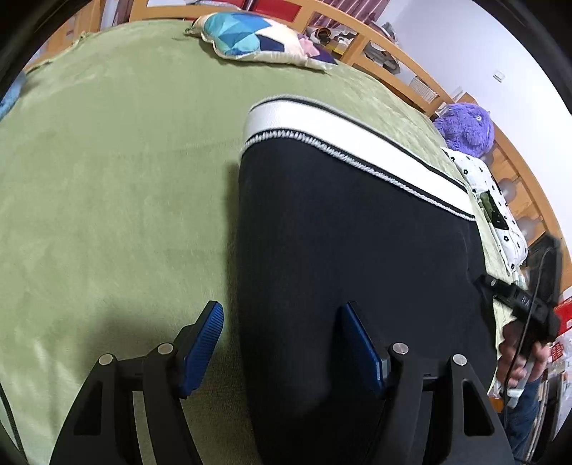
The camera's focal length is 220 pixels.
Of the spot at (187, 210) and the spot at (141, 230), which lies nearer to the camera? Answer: spot at (141, 230)
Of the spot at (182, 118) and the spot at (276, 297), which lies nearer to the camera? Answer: spot at (276, 297)
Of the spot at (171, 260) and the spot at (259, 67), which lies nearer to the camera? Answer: spot at (171, 260)
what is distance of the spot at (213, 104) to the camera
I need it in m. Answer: 0.22
